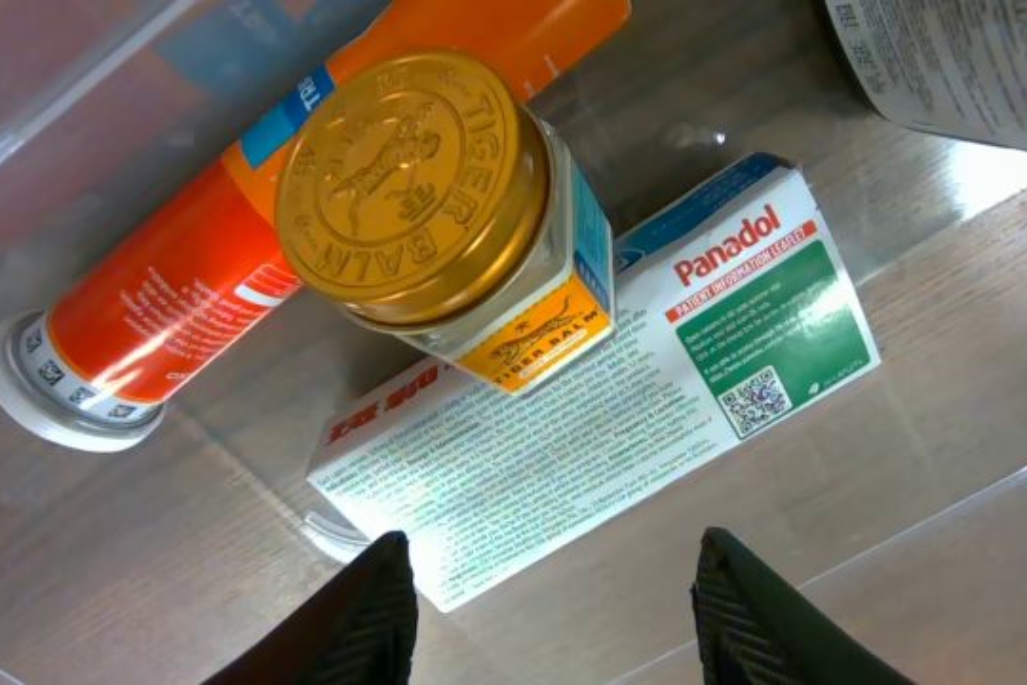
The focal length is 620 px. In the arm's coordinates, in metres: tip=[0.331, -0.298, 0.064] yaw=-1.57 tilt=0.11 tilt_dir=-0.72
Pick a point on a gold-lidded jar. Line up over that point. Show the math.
Gold-lidded jar: at (417, 168)
Going straight down, the gripper lands at: (543, 435)
Gap right in the image: about -0.019 m
Gap up in the image: about 0.057 m
Image right, in the arm's axes = (cos(yaw), sin(yaw)) = (cos(-1.57), sin(-1.57)) = (0.001, -1.000)
Image up, in the arm's axes = (-sin(yaw), cos(yaw)) = (1.000, 0.001)
Move = gap right * image right + gap up * image up = -0.019 * (0.001, -1.000) + 0.057 * (1.000, 0.001) = (0.057, 0.019) m
Target = tip + move = (0.331, -0.298) + (0.057, 0.019) = (0.388, -0.279) m
Distance to move = sqrt(0.057^2 + 0.019^2) = 0.060 m
Lined up before the move (within 0.02 m)? 0.060 >= 0.02, so no
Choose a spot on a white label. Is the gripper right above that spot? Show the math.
White label: at (963, 63)
Going straight down, the gripper lands at: (543, 435)
Gap right in the image: about 0.064 m
Gap up in the image: about 0.072 m
Image right, in the arm's axes = (cos(yaw), sin(yaw)) = (cos(-1.57), sin(-1.57)) = (0.001, -1.000)
Image up, in the arm's axes = (-sin(yaw), cos(yaw)) = (1.000, 0.001)
Move = gap right * image right + gap up * image up = 0.064 * (0.001, -1.000) + 0.072 * (1.000, 0.001) = (0.072, -0.064) m
Target = tip + move = (0.331, -0.298) + (0.072, -0.064) = (0.403, -0.362) m
Distance to move = sqrt(0.072^2 + (-0.064)^2) = 0.096 m
Lined up (within 0.02 m)? 0.096 >= 0.02, so no
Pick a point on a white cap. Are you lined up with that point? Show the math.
White cap: at (50, 419)
Going straight down, the gripper lands at: (543, 435)
Gap right in the image: about -0.098 m
Gap up in the image: about 0.008 m
Image right, in the arm's axes = (cos(yaw), sin(yaw)) = (cos(-1.57), sin(-1.57)) = (0.001, -1.000)
Image up, in the arm's axes = (-sin(yaw), cos(yaw)) = (1.000, 0.001)
Move = gap right * image right + gap up * image up = -0.098 * (0.001, -1.000) + 0.008 * (1.000, 0.001) = (0.008, 0.098) m
Target = tip + move = (0.331, -0.298) + (0.008, 0.098) = (0.339, -0.200) m
Distance to move = sqrt(0.008^2 + 0.098^2) = 0.098 m
Lined up (within 0.02 m)? 0.098 >= 0.02, so no
